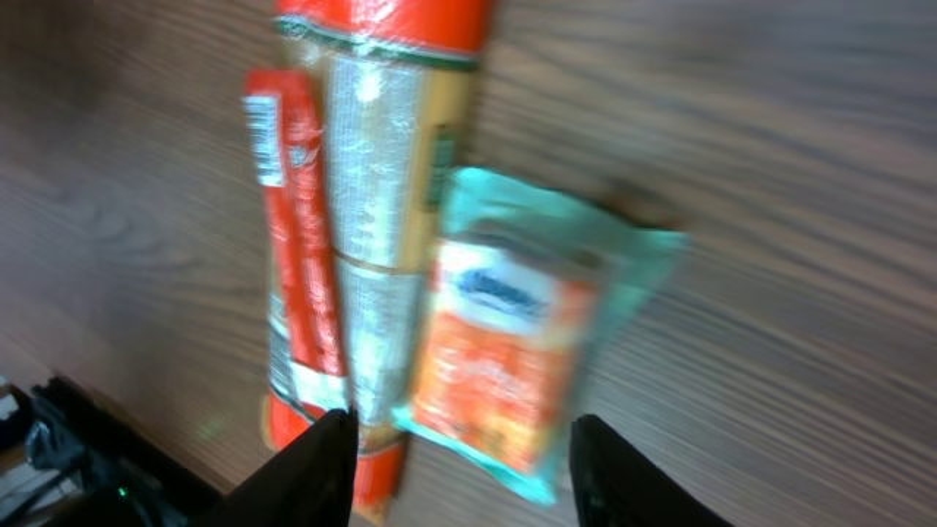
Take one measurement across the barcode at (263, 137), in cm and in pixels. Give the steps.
Actual size ≈ 3.2 cm
Edge pixels: (261, 97), (266, 185)
Size in the image = √((266 - 261)² + (185 - 97)²) = 88 px
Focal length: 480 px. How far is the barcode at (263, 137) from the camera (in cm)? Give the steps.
Distance = focal length · actual size / size in the image = 480 · 3.2 / 88 = 17.5 cm
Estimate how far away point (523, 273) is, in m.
0.145
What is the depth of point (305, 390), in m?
0.223
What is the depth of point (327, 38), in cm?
15.7
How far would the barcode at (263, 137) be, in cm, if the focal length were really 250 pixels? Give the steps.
Distance = focal length · actual size / size in the image = 250 · 3.2 / 88 = 9.1 cm
